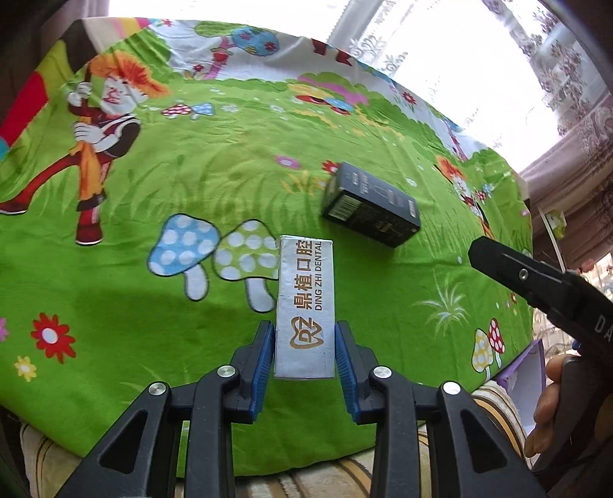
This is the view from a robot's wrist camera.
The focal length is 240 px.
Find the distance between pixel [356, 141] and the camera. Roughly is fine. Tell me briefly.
Approximately 0.29 m.

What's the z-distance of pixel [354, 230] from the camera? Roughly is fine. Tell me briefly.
Looks like 0.21 m.

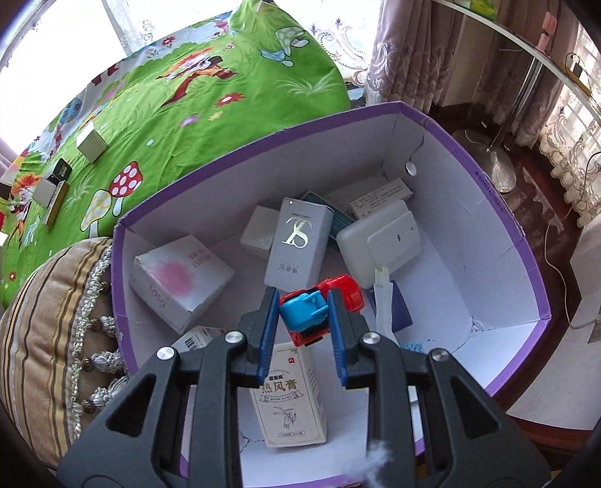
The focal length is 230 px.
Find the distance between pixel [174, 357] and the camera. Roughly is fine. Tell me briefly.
Approximately 0.06 m.

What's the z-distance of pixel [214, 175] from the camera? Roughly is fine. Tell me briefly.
Looks like 0.18 m.

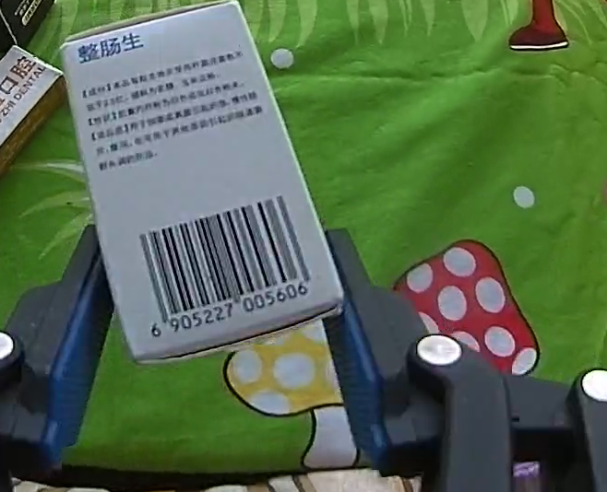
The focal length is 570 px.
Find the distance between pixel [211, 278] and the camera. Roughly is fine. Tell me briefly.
Approximately 0.10 m.

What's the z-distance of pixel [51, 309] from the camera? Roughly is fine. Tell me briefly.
Looks like 0.09 m.

